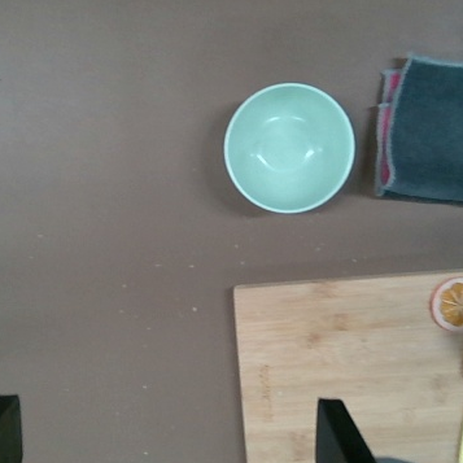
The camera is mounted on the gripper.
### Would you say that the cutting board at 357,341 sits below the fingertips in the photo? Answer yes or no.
No.

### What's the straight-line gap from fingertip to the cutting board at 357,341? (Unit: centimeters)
Around 40.8 cm to the cutting board at 357,341.

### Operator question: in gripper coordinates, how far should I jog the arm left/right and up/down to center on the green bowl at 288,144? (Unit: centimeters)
It's 9.6 cm right and 10.3 cm up in the gripper's frame.

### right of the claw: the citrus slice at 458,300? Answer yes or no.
yes

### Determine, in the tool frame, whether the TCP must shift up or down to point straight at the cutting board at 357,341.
Move down.

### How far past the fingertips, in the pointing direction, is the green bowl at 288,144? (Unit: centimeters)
35.2 cm.

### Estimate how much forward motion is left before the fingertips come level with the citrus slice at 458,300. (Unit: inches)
That'd be 13.5 in.

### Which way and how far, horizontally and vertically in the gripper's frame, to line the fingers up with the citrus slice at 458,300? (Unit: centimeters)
Move 27.3 cm right and 5.5 cm down.

